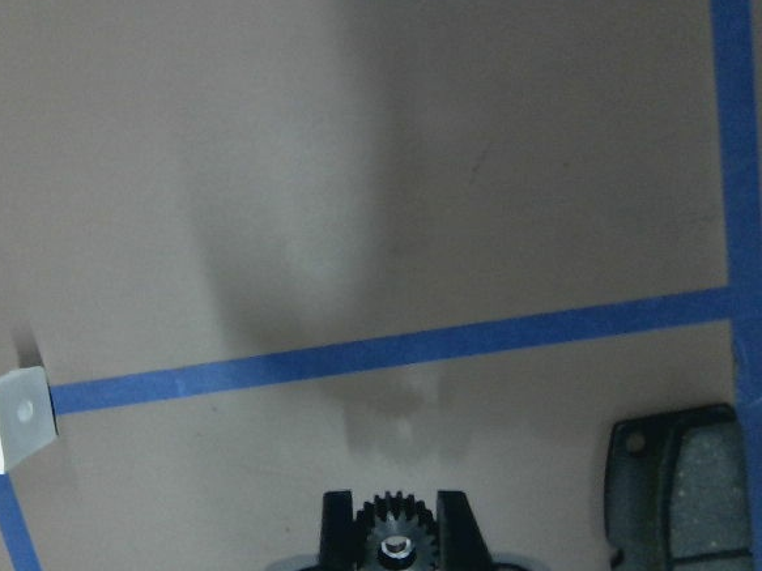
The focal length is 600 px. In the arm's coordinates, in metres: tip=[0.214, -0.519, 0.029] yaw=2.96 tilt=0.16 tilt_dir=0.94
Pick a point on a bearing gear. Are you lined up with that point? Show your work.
Bearing gear: pixel (397, 528)
Where the gripper would land: (394, 528)
Error right in the image ≈ 0.001 m
Error up in the image ≈ 0.004 m
Image right, in the arm's axes = (cos(yaw), sin(yaw)) = (cos(2.96), sin(2.96)) = (-0.984, 0.181)
Image up, in the arm's axes = (-sin(yaw), cos(yaw)) = (-0.181, -0.984)
Move = error right × image right + error up × image up = 0.001 × (-0.984, 0.181) + 0.004 × (-0.181, -0.984) = (-0.002, -0.004) m
Goal = tip + move = (0.214, -0.519) + (-0.002, -0.004) = (0.212, -0.523) m
Distance to move = √((-0.002)² + (-0.004)²) = 0.004 m
Lined up (within 0.02 m)? 0.004 < 0.02, so yes
